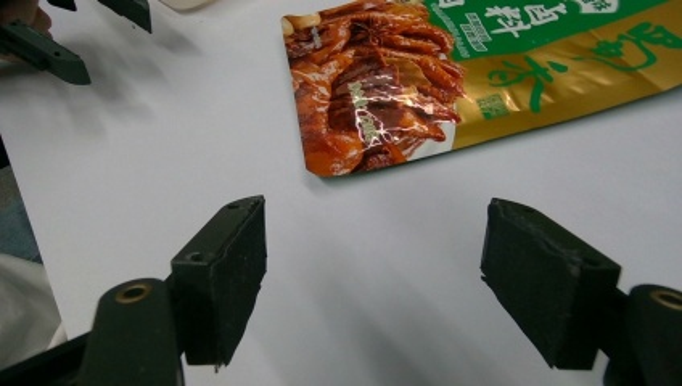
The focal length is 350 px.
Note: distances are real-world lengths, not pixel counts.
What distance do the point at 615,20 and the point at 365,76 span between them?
14.9 cm

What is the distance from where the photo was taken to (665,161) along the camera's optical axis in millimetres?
151

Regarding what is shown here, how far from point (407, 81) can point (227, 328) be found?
165mm

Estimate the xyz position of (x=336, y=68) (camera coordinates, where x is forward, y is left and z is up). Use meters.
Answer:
(0.214, 0.002, 0.076)

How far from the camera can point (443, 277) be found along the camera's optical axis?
0.138m

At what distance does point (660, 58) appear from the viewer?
181mm

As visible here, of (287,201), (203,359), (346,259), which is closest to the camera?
(203,359)

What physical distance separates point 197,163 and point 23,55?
0.131 m

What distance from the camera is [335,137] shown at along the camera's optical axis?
18.5cm

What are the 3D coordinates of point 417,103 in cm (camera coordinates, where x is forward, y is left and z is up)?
(18.7, -4.1, 4.8)

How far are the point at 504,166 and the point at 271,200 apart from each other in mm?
113

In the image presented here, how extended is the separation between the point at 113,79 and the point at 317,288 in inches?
9.80

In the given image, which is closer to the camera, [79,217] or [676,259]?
[676,259]

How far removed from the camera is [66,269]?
0.172 meters

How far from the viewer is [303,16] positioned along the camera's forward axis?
0.257 metres

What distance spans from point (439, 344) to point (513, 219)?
0.062 metres

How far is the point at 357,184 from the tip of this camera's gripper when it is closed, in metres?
0.061

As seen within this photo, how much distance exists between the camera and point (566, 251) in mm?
69

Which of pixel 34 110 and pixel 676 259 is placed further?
pixel 34 110

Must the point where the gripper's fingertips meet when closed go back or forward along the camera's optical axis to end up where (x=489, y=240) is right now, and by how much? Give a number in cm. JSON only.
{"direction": "back", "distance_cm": 1.8}

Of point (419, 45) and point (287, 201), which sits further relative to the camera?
point (419, 45)

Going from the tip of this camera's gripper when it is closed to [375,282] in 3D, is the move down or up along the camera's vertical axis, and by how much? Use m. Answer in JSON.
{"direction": "down", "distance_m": 0.030}

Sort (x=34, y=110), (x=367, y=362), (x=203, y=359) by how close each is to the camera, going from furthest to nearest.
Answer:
1. (x=34, y=110)
2. (x=367, y=362)
3. (x=203, y=359)

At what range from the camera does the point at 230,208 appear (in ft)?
0.295

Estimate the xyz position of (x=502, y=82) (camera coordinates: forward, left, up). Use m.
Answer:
(0.189, -0.088, 0.060)

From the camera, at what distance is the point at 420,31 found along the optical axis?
0.720ft

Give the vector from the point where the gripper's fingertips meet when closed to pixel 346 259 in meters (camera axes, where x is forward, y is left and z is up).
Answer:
(0.037, 0.006, -0.022)
